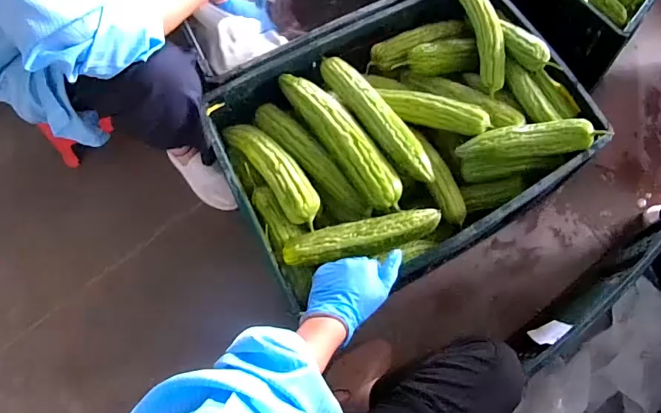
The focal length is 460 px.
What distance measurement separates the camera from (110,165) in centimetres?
101.9

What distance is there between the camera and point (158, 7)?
52.4cm

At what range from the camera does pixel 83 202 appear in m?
1.002

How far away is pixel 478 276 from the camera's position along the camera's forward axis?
2.906 ft

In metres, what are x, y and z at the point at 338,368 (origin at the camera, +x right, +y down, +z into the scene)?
(0.021, 0.295, 0.800)

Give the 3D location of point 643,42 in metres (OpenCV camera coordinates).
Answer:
(0.930, -0.433, 1.031)

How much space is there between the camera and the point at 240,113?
756mm

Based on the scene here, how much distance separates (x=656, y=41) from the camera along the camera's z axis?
3.358 ft

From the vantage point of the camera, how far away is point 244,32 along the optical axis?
2.829 feet

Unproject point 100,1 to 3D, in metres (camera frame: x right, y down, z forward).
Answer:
(-0.281, -0.254, 0.473)

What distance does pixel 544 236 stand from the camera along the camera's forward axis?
89.9 centimetres

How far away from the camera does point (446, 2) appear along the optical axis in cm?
77.0
